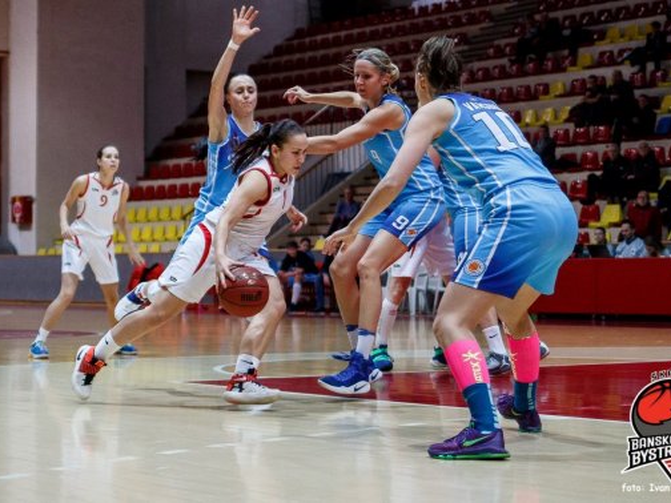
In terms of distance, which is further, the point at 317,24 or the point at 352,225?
the point at 317,24

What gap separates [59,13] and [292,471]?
23.8 m

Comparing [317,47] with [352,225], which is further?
[317,47]

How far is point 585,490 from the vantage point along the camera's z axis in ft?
13.3

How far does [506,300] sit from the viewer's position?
5.02m

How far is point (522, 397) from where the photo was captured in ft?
18.0

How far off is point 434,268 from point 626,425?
339 cm

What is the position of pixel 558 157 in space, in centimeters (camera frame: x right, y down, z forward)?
(355, -150, 1927)

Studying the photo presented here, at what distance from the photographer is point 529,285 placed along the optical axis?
201 inches

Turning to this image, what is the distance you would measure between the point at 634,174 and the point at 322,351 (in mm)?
8172

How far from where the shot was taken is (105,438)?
5.24 metres

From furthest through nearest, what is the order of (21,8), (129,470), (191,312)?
(21,8), (191,312), (129,470)

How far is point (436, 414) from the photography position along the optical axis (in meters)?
6.06

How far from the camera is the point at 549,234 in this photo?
488 centimetres

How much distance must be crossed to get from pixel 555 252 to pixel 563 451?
813 millimetres

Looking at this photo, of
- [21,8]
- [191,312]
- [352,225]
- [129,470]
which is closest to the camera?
[129,470]

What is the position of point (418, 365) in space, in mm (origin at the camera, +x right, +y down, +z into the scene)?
(622, 851, 9028)

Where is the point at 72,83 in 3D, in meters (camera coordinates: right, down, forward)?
(-5.91, -3.78, 26.98)

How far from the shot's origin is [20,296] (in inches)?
989

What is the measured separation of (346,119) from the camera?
24.1 meters

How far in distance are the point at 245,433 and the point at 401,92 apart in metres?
18.0

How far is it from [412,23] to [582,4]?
477 cm
